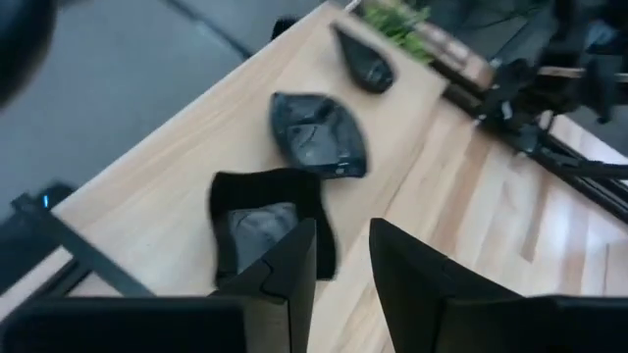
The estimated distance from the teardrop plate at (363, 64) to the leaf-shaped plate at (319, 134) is 0.12 m.
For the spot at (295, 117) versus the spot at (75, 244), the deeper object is the spot at (295, 117).
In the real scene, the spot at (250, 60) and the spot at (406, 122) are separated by 0.18 m, point to point.
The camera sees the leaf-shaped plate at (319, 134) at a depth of 0.29 m.
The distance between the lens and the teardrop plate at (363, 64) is 0.35 m.
